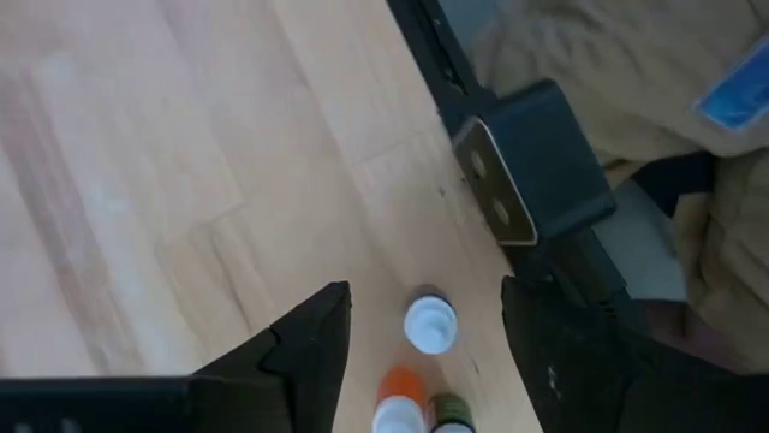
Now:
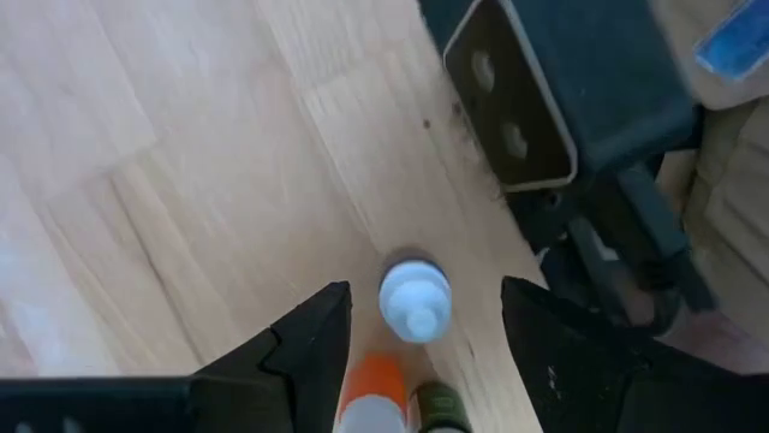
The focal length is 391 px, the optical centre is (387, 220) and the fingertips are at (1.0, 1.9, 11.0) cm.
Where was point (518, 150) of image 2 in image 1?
[504, 218]
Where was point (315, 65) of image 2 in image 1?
[360, 149]
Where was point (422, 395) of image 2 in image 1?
[437, 401]
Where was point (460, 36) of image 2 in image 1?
[463, 140]
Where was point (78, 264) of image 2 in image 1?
[182, 294]
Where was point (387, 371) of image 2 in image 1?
[411, 379]
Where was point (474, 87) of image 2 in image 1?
[473, 172]
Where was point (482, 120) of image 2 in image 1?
[480, 194]
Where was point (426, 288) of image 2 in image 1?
[438, 316]
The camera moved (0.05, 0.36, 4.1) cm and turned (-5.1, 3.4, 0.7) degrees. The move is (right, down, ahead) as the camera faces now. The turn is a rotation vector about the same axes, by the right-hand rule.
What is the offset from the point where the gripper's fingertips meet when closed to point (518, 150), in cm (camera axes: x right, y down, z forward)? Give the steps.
Match in image 1: (504, 218)
Lens distortion: small
Without the rotation = (504, 218) rotated by (5.1, -3.4, -0.7) degrees = (479, 182)
Shift in x = 479 − 518 = -39 px
Pixels from centre = 479 − 387 = 92 px
Depth = (focal length × move right − pixels from centre × move ahead) / shift = (391 × 0.05 − 92 × 4.1) / (-39) = (19.55 − 377.2) / (-39) = -357.65 / (-39) = 9.2 cm
Right of the camera = (x − centre x) × depth / focal length = (518 − 387) × 9.2 / 391 = 3.1 cm
Down from the camera = (y − centre y) × depth / focal length = (150 − 220) × 9.2 / 391 = -1.6 cm
From the fingertips = (right, down, depth) − fingertips = (3.1, -1.6, 9.2) − (1.0, 1.9, 11.0) = (2.1, -3.5, -1.8) cm
If I closed now, would that point be between the fingertips? no
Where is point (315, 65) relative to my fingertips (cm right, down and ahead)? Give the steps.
Match in image 1: (360, 149)
Lens distortion: small
Without the rotation = (360, 149) rotated by (5.1, -3.4, -0.7) degrees = (335, 112)
Shift in y = 112 − 65 = 47 px
Pixels from centre = 112 − 220 = -108 px
Depth = (focal length × move down − pixels from centre × move ahead) / shift = (391 × 0.36 − (-108) × 4.1) / 47 = (140.76 − (-442.8)) / 47 = 583.56 / 47 = 12.4 cm
Right of the camera = (x − centre x) × depth / focal length = (315 − 387) × 12.4 / 391 = -2.3 cm
Down from the camera = (y − centre y) × depth / focal length = (65 − 220) × 12.4 / 391 = -4.9 cm
From the fingertips = (right, down, depth) − fingertips = (-2.3, -4.9, 12.4) − (1.0, 1.9, 11.0) = (-3.3, -6.8, 1.4) cm
If I closed now, would that point be between the fingertips? no
